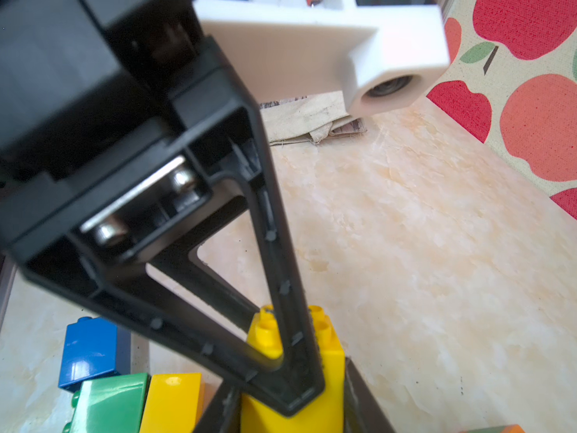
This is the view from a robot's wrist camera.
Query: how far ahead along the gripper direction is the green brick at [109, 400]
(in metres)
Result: 0.037 metres
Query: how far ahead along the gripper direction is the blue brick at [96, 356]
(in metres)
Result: 0.058 metres
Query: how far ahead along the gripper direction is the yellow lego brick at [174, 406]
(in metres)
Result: 0.037 metres
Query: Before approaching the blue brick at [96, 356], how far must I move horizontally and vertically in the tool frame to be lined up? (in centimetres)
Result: 13.1 centimetres to the left; 6.5 centimetres down
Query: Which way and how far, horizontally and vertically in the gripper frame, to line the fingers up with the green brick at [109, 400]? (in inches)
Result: 4.4 inches to the left; 3.0 inches down
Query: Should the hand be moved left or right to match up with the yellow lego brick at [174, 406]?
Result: left
